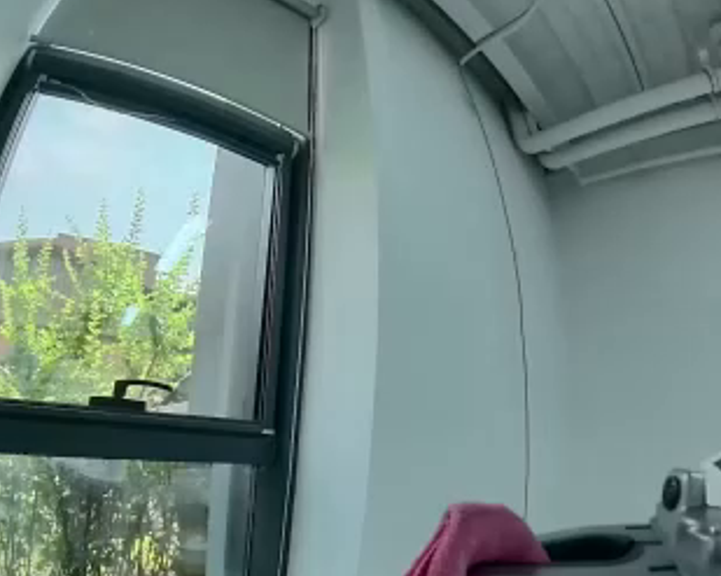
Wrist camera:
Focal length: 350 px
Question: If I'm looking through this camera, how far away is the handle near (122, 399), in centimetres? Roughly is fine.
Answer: 57cm

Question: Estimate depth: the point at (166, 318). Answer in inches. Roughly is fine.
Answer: 28in

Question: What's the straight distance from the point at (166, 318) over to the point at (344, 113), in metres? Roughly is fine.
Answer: 0.70m

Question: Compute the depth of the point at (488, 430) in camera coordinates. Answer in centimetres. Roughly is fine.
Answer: 93cm

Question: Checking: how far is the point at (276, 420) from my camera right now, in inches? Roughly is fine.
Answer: 30in

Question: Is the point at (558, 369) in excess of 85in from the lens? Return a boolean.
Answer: false

